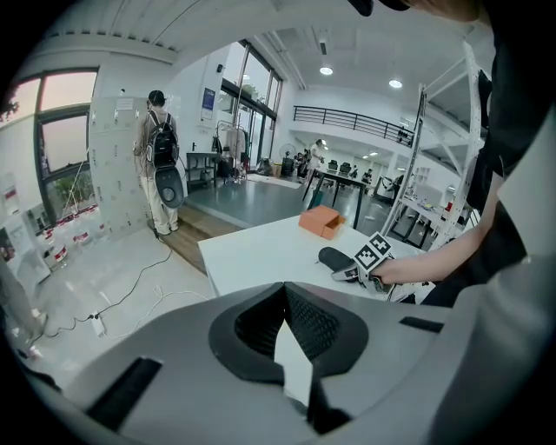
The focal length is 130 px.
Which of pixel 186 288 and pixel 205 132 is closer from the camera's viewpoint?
pixel 186 288

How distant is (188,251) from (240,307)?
159.1 cm

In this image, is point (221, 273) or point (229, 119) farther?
point (229, 119)

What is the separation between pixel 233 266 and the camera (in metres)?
0.396

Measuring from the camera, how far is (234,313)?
60 mm

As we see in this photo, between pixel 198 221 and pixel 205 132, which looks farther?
pixel 205 132

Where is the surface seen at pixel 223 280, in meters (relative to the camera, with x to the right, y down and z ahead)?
(-0.163, 0.179, 0.344)

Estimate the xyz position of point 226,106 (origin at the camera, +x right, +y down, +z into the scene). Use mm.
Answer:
(-1446, -3036, 2753)

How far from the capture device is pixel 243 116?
3402 mm

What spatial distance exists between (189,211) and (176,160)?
0.846 metres

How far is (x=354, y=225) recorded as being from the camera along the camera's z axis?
1.601 m

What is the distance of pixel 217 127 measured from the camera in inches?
100.49

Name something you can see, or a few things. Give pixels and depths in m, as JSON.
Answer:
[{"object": "case", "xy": [334, 256], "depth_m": 0.442}]

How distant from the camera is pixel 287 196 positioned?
2.956 m

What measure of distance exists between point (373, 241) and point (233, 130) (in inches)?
147.52

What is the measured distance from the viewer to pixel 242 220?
170.1 cm

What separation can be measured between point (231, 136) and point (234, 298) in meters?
3.803

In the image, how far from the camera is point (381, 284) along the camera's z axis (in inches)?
11.58
